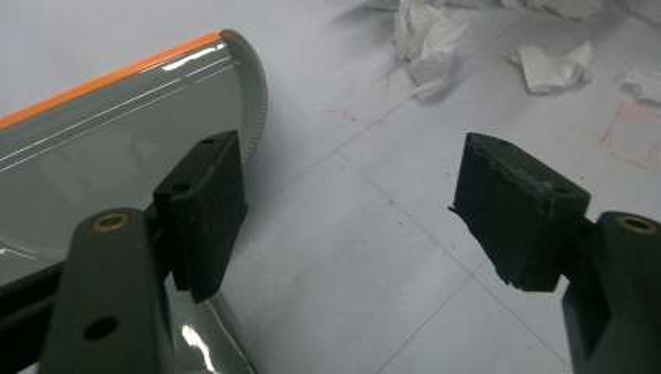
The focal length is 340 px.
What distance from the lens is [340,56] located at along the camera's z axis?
22.9cm

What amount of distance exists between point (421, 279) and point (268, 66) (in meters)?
0.164

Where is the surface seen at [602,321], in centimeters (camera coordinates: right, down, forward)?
(5.1, 2.5, 6.3)

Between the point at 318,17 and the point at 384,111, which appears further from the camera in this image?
the point at 318,17

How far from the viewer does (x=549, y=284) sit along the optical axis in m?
0.083

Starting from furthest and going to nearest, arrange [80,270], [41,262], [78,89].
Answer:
[78,89], [41,262], [80,270]

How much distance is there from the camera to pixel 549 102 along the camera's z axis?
0.672 feet

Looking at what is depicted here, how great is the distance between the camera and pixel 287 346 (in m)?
0.141

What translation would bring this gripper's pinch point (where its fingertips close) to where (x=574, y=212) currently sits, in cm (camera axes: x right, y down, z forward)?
(4.9, 1.0, -3.4)

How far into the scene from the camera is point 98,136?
0.642 ft

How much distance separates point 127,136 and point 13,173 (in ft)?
0.197

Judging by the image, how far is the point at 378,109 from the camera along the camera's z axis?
0.205m

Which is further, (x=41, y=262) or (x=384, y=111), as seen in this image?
(x=384, y=111)

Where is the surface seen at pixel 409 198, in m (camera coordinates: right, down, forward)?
(0.040, 0.006, 0.174)

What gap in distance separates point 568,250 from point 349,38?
0.205 m

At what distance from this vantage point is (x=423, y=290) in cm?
15.1

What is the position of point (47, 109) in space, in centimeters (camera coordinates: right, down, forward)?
(-17.1, -4.7, 20.3)

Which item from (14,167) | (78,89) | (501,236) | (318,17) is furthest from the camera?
(318,17)

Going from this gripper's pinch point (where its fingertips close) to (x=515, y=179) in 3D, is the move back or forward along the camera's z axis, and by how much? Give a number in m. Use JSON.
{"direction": "back", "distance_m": 0.024}

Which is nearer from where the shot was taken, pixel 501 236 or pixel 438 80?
pixel 501 236

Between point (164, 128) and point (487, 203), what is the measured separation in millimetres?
179

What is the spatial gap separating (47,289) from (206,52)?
19.4 centimetres

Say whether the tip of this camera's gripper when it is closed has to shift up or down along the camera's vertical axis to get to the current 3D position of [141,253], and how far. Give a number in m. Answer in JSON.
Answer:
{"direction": "down", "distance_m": 0.018}

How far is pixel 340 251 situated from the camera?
161 millimetres

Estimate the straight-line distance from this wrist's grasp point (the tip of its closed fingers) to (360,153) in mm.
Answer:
83

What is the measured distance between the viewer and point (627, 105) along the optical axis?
20.2 cm

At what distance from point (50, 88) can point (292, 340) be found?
0.724 ft
